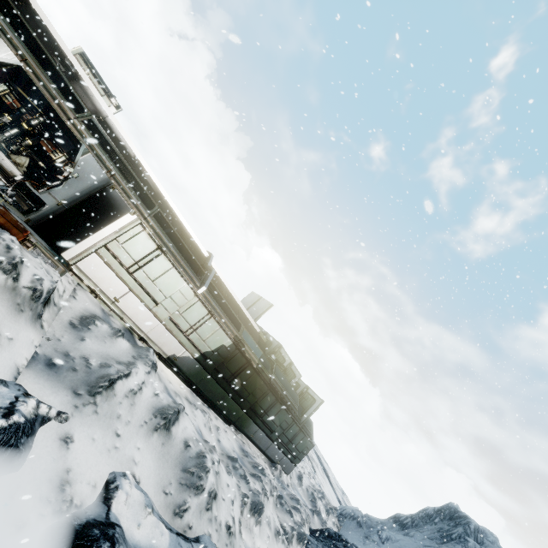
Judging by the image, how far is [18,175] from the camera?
41.3 ft

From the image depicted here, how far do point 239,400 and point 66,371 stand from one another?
973 centimetres

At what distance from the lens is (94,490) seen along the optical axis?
5.04m

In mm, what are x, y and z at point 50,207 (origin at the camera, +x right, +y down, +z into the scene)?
(-6843, -2036, 8406)

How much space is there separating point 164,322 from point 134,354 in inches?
110

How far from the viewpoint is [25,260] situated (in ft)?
20.6

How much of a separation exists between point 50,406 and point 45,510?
1795 millimetres

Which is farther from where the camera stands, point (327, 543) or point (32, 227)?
point (327, 543)

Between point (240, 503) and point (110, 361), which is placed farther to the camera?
point (240, 503)

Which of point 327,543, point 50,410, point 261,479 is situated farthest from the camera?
point 327,543

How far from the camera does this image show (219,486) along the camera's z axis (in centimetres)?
823

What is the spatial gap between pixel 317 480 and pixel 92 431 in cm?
3372

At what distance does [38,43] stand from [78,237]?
231 inches

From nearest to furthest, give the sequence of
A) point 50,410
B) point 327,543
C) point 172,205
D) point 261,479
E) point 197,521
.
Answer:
point 50,410
point 197,521
point 261,479
point 172,205
point 327,543

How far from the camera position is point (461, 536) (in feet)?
83.9

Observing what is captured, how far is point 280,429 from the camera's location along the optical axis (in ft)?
54.4

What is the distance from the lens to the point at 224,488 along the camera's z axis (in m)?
8.48

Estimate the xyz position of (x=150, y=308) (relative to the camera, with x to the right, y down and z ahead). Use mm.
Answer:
(-4893, 1371, 10836)

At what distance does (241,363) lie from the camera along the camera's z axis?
1385 cm

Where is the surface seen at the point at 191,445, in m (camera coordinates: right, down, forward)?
(-2.49, 5.16, 8.24)

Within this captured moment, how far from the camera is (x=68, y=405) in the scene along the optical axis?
5.70m

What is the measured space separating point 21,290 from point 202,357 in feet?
25.5

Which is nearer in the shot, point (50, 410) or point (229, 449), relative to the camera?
point (50, 410)
